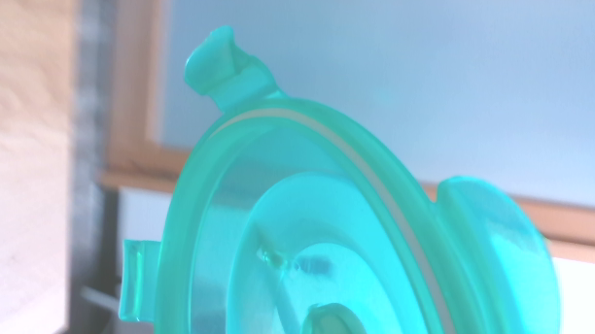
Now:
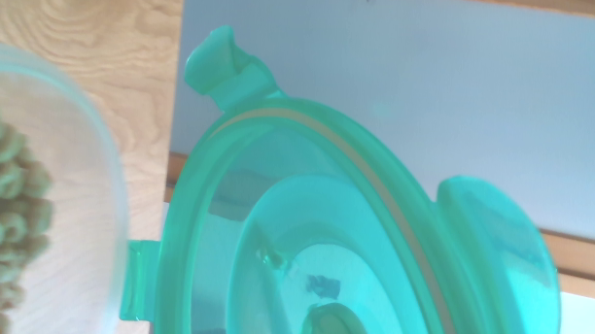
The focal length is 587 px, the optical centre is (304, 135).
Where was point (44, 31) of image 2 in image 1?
out of view
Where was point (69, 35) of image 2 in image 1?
out of view
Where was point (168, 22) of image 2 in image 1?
out of view
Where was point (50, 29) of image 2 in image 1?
out of view
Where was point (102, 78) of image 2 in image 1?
out of view
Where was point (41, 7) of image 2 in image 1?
out of view
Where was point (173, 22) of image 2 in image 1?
out of view
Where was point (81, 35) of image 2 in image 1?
out of view
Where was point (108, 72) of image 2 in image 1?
out of view
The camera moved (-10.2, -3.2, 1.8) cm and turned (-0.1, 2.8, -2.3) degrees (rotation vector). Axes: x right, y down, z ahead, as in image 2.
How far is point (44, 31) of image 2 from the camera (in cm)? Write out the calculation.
In image 1: out of view, so can't triangulate
Depth ≈ 27.4 cm
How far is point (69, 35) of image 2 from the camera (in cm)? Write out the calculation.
In image 1: out of view, so can't triangulate
Depth ≈ 29.1 cm
